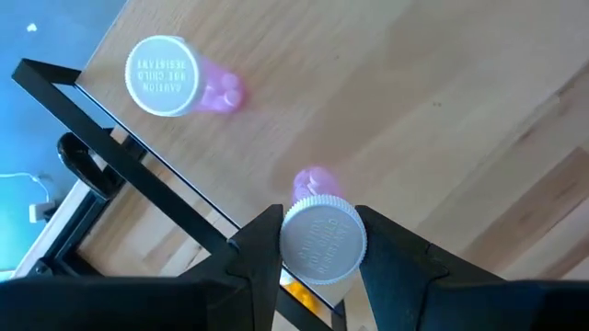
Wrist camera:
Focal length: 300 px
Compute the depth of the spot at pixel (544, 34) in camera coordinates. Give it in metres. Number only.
0.138

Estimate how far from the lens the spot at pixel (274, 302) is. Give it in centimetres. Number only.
8.4

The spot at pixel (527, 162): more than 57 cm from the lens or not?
No

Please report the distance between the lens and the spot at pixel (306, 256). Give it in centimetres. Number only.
9.0

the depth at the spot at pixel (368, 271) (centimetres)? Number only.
9.0

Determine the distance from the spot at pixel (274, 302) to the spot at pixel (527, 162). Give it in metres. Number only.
0.306

